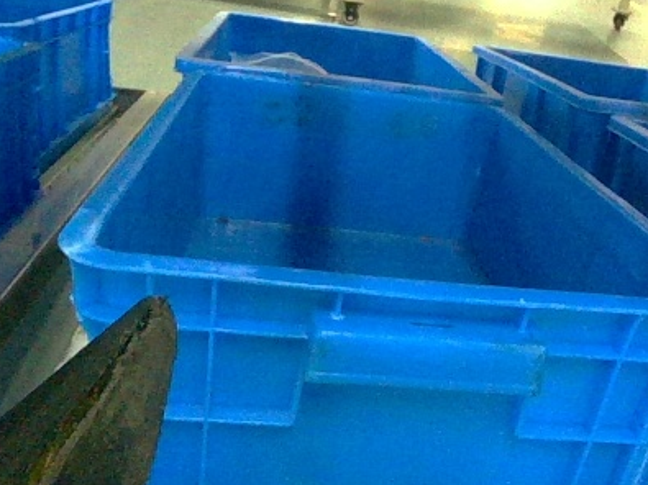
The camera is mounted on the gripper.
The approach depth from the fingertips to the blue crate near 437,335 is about 138 millimetres.
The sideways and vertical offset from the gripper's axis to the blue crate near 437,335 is 24 millimetres right and 114 millimetres down.
